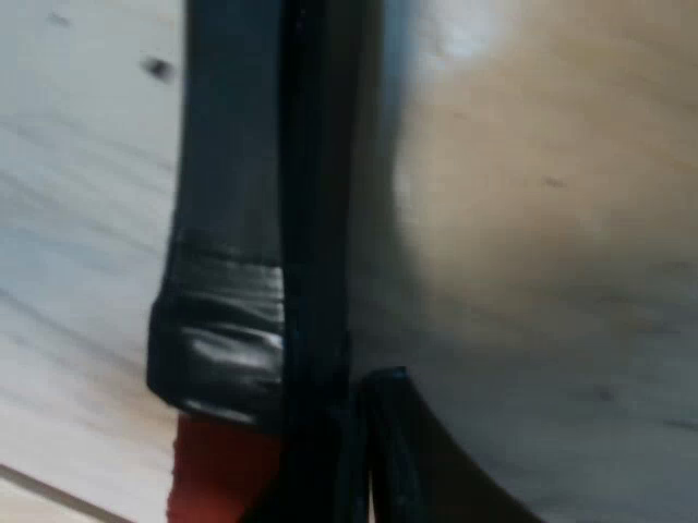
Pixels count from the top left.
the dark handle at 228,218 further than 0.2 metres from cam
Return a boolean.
false
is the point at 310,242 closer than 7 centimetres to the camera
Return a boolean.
false
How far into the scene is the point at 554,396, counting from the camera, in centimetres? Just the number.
12
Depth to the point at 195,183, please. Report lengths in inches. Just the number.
4
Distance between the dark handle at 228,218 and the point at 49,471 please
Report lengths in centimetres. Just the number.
9
